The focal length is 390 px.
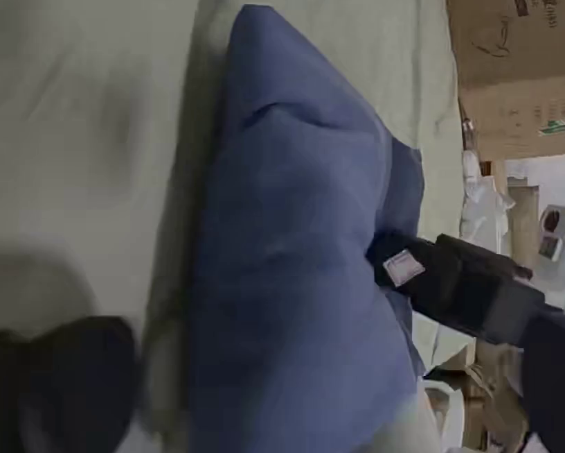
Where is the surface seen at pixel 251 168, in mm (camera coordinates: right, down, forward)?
(-10, -18, 122)

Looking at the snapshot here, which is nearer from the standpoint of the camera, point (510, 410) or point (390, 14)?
point (510, 410)

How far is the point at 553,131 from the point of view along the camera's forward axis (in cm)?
96.4

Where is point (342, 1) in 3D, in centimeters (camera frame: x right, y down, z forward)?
(4.3, -16.8, 26.1)

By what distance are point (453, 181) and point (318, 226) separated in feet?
2.03

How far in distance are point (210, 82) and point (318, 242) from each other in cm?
7.9

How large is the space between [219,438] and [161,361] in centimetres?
3.3

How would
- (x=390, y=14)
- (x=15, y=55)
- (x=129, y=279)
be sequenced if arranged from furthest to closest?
(x=390, y=14) → (x=129, y=279) → (x=15, y=55)

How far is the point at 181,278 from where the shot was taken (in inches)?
5.43

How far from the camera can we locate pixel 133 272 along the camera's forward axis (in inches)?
4.85

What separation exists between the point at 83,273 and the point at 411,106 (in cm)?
40.3

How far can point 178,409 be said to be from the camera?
5.42 inches

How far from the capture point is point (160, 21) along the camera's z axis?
4.94 inches

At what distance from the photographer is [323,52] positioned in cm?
23.4

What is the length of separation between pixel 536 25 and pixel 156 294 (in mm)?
1054

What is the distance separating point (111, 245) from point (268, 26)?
90 millimetres

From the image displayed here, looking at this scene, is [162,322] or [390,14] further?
[390,14]

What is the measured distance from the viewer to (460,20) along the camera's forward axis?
2.861 ft

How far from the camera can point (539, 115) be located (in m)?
0.89

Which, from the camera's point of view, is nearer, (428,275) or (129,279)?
(129,279)

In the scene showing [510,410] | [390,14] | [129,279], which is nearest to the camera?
[129,279]

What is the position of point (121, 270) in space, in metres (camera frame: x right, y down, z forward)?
(-0.051, 0.015, 0.119)

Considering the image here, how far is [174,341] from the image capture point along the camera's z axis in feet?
0.45
